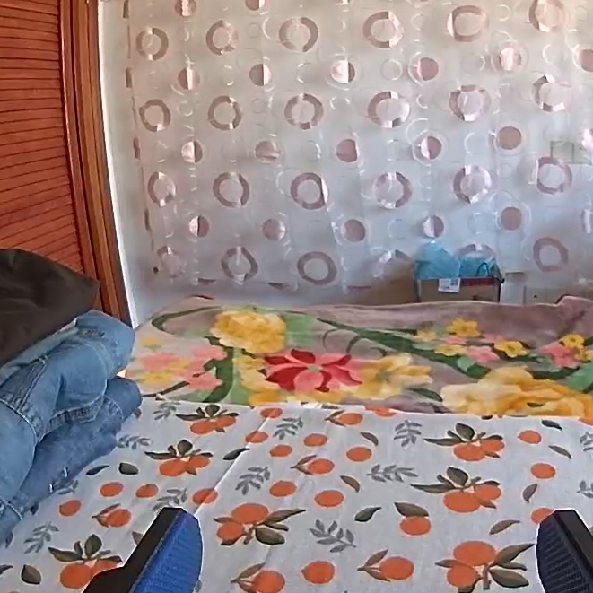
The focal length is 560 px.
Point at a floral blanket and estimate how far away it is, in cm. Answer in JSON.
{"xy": [575, 359], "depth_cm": 123.4}
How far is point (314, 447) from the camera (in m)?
0.53
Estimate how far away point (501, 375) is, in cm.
118.0
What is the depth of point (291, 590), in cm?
36.7
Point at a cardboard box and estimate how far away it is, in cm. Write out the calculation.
Location: (465, 286)
Opposite edges: (417, 289), (500, 289)
Size in the image = 500 - 417 = 83 px
Actual size: about 29.9 cm
Distance = focal length * actual size / size in the image = 560 * 29.9 / 83 = 201.7 cm
